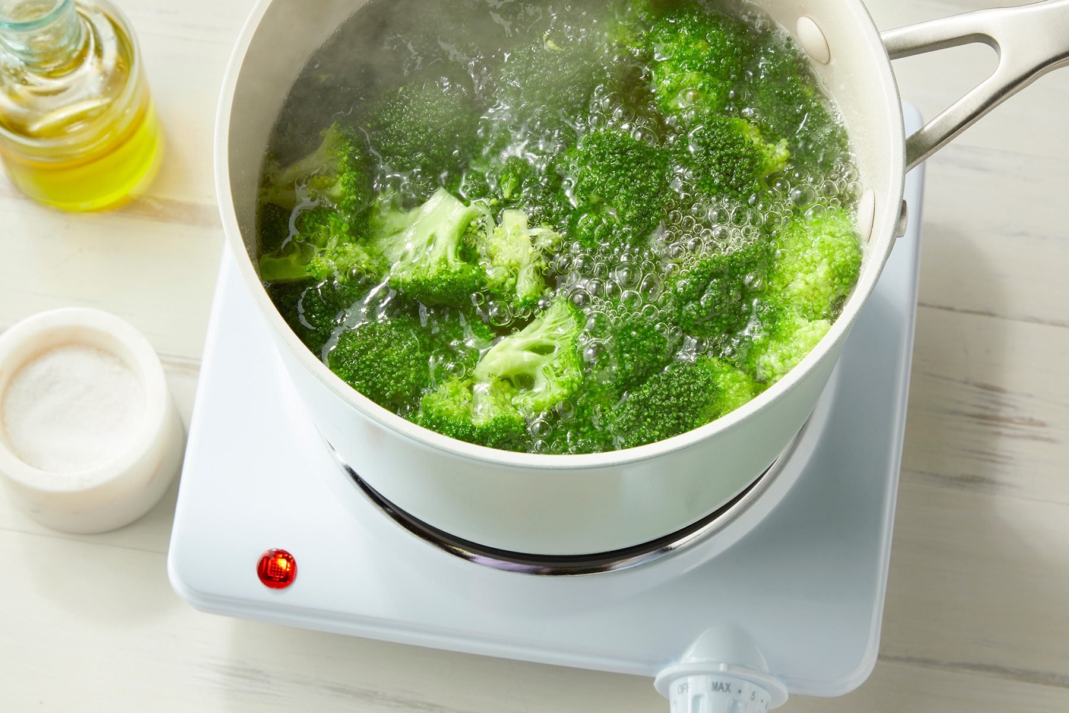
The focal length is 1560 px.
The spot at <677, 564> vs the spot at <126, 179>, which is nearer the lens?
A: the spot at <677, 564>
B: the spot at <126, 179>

A: the spot at <677, 564>

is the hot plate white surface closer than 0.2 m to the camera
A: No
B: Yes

A: No

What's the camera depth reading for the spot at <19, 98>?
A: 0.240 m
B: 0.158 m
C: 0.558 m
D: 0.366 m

C: 0.558 m

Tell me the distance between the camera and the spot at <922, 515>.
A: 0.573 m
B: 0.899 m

A: 0.573 m

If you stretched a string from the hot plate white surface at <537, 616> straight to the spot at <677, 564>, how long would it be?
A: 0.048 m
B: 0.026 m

A: 0.048 m

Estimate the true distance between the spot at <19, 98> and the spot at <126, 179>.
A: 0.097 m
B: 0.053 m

B: 0.053 m

